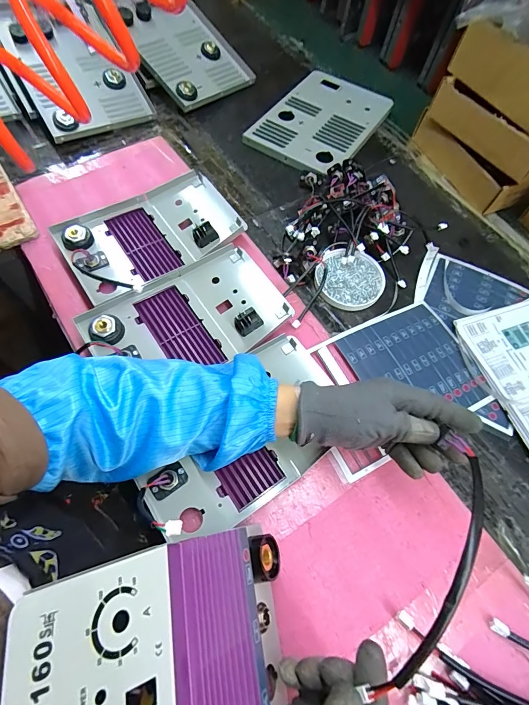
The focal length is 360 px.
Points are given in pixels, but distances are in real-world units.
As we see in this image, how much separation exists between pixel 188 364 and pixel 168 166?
1.421 feet

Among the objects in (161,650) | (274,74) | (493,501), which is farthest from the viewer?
(274,74)

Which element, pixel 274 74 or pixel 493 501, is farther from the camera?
pixel 274 74

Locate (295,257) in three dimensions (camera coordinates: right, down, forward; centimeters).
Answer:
(4.6, -14.1, 54.2)

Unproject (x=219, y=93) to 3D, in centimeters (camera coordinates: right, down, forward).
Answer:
(-9.1, -52.3, 73.4)

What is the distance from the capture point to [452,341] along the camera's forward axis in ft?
1.616

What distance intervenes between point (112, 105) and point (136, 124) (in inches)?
3.10

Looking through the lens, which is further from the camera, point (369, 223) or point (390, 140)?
point (390, 140)

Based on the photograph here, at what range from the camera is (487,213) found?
61.9 cm

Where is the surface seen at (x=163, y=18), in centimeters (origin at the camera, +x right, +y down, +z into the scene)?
(-20.5, -68.0, 74.2)

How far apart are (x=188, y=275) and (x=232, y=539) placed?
33.5 cm

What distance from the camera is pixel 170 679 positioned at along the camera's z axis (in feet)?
0.720

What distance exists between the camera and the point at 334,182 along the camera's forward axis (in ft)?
1.964

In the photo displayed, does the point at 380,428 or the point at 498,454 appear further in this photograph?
the point at 498,454

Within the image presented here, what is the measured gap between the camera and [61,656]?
18.5cm

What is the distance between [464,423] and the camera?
0.343 metres

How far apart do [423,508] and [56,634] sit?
35.3 cm

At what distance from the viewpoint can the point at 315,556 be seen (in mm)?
370

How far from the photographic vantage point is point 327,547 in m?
0.373

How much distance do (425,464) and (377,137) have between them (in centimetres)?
62.8

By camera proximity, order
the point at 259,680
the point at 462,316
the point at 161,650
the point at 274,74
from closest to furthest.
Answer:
the point at 161,650 → the point at 259,680 → the point at 462,316 → the point at 274,74

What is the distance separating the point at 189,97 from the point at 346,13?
0.477m

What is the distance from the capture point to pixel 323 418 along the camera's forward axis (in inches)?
13.05
